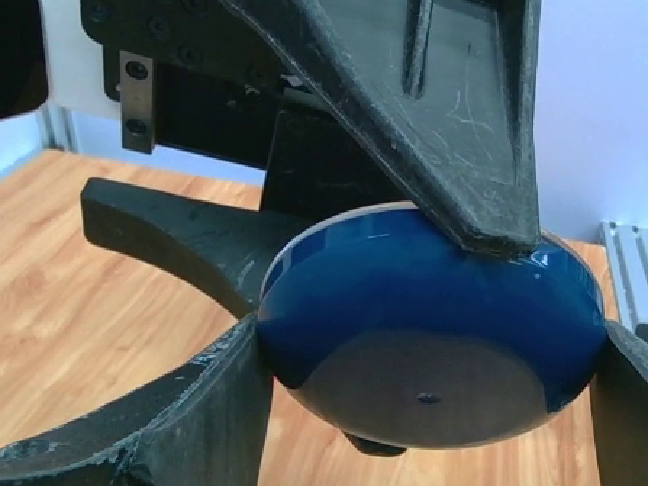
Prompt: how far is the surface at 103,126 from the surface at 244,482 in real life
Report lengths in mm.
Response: 843 millimeters.

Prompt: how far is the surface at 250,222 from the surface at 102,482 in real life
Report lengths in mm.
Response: 137 millimeters.

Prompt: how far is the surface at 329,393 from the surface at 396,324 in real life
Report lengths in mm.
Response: 25 millimeters.

